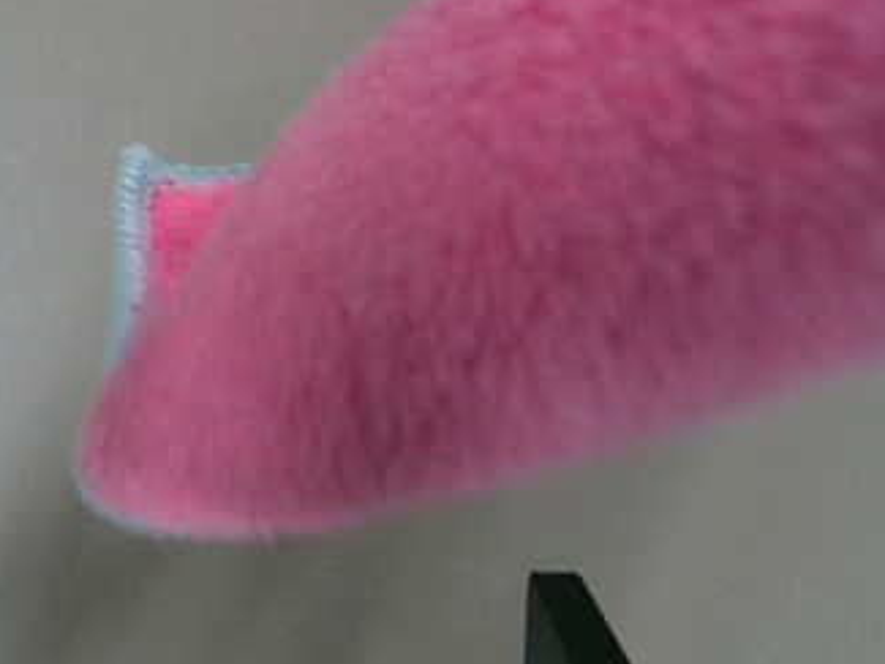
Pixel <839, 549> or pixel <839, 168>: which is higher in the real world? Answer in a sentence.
Of pixel <839, 549> and pixel <839, 168>, pixel <839, 168> is higher.
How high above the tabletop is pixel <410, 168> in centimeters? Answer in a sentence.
Pixel <410, 168> is 17 cm above the tabletop.
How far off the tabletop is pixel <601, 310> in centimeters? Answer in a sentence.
Relative to the tabletop, the height of pixel <601, 310> is 18 cm.
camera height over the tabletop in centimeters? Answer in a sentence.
The camera is 28 cm above the tabletop.
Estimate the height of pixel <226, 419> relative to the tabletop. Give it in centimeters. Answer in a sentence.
Relative to the tabletop, the height of pixel <226, 419> is 15 cm.
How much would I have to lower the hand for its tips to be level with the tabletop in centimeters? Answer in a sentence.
The fingertips are 11 cm off the tabletop.
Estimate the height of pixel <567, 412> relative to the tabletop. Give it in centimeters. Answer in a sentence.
Measured up from the tabletop, pixel <567, 412> is at 18 cm.
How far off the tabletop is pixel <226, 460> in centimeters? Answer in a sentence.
Pixel <226, 460> is 14 cm above the tabletop.
